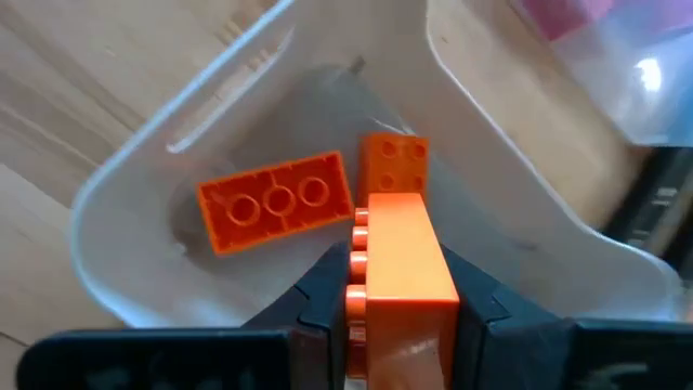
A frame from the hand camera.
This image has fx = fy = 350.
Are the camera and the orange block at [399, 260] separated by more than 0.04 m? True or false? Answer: True
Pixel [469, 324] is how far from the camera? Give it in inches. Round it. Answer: 3 in
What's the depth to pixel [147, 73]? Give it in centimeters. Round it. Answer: 17 cm
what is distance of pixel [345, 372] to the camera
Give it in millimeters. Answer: 77 mm
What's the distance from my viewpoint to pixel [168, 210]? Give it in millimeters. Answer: 175 mm
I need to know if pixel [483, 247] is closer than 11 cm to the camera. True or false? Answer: False
